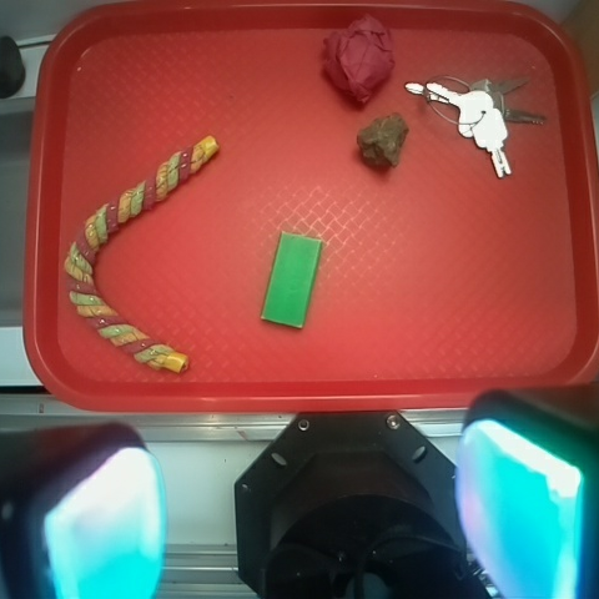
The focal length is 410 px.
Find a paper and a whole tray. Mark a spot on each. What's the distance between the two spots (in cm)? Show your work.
Paper: pixel (357, 56), depth ≈ 26.9 cm
Whole tray: pixel (587, 250), depth ≈ 28.7 cm
Offset in the image plane ≈ 21.0 cm
Depth offset = 28.7 − 26.9 = 1.8 cm
Straight-line distance = √(offset in the image plane² + depth offset²) = √(21.0² + 1.8²) = 21.1 cm
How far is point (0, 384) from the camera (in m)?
0.282
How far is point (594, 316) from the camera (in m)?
0.283
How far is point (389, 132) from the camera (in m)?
0.269
